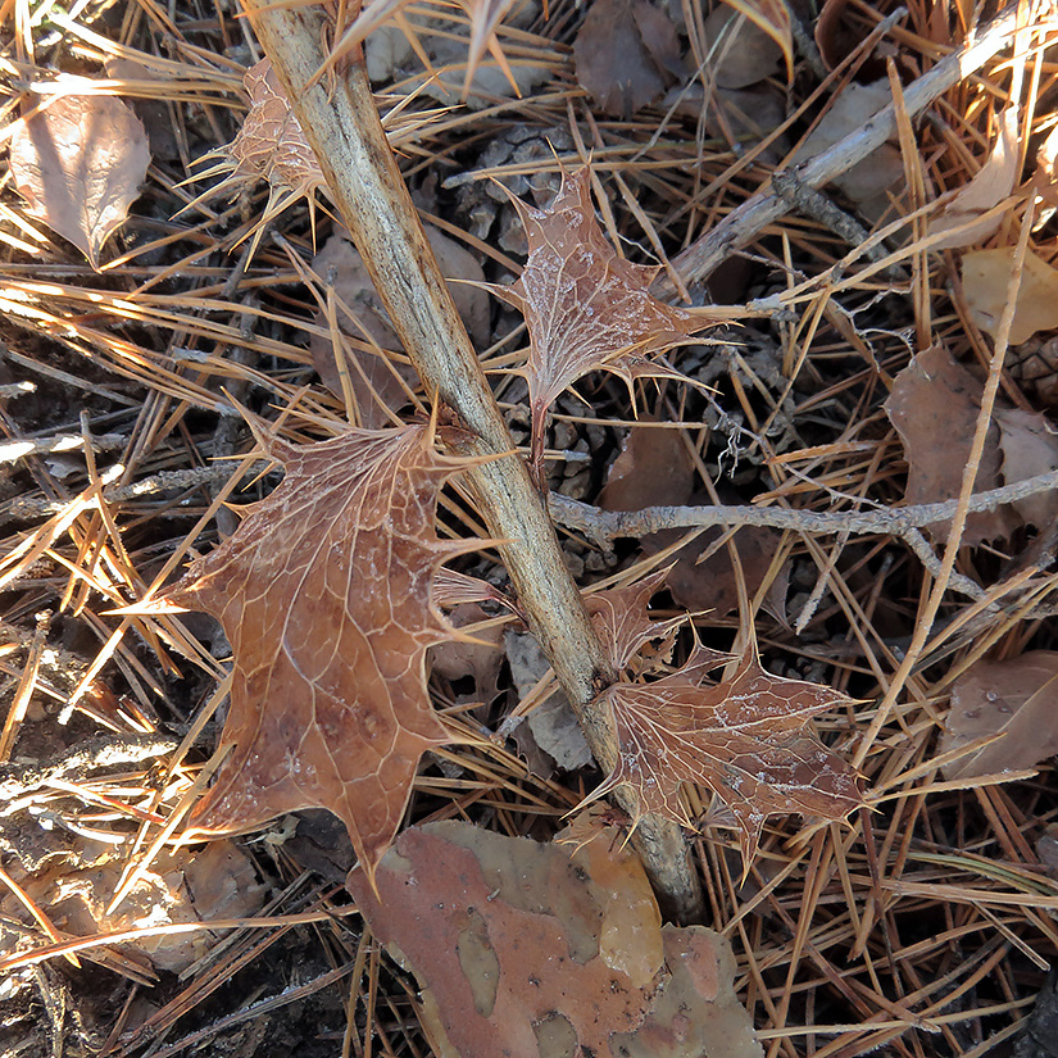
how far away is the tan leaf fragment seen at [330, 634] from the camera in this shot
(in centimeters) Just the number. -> 13.6
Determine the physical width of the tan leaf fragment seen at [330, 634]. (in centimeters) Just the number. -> 3.9
